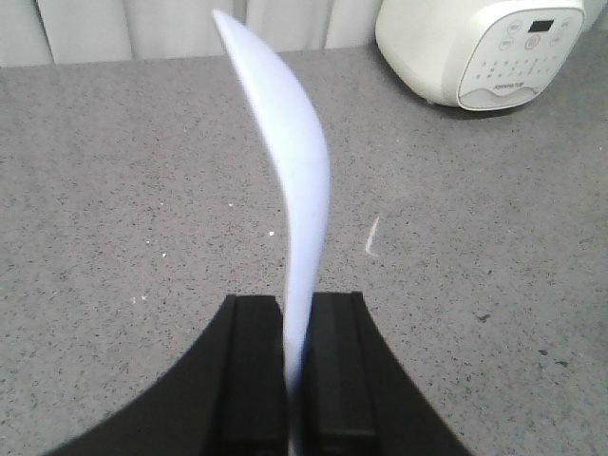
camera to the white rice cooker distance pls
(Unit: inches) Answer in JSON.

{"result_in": 20.7}

